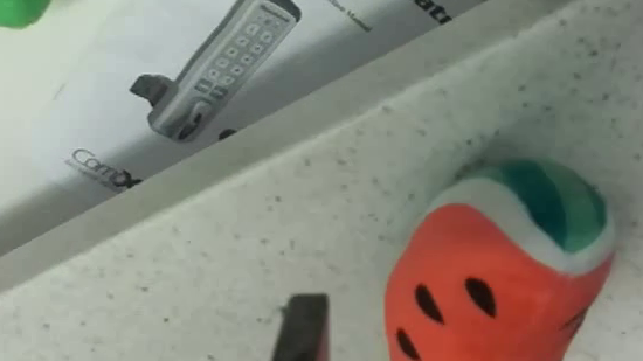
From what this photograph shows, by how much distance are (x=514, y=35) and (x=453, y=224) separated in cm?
5.2

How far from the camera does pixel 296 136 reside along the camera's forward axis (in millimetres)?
246

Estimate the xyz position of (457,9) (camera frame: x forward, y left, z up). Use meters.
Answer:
(0.378, -0.060, 0.075)

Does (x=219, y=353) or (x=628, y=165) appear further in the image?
(x=219, y=353)

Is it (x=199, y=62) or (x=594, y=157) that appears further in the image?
(x=199, y=62)

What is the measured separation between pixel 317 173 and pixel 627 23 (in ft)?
0.30

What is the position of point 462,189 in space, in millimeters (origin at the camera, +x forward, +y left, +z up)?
(209, -35, -2)

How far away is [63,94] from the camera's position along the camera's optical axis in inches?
16.70

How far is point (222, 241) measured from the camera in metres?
0.26

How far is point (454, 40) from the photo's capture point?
235mm

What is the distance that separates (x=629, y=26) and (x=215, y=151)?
5.03 inches

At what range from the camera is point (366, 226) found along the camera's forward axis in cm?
25.6

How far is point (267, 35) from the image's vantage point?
398 millimetres

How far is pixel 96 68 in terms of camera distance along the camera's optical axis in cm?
41.5

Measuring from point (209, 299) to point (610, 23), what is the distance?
149mm

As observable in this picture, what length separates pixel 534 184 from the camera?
198 millimetres

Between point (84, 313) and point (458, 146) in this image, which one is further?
point (84, 313)

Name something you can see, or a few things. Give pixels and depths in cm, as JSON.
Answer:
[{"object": "printed manual", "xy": [258, 14], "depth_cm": 39.2}]
